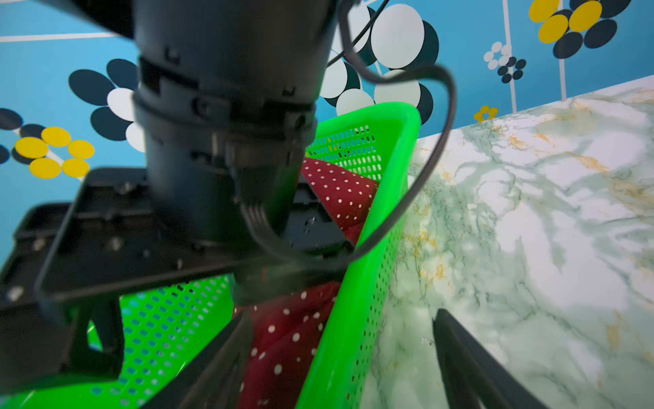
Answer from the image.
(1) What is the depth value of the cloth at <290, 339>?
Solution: 14 cm.
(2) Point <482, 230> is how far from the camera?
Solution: 21 cm.
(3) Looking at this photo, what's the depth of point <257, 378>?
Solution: 13 cm.
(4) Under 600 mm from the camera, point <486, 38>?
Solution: Yes.
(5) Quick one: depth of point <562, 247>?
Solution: 17 cm.
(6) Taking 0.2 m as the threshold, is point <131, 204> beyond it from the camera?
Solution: No.
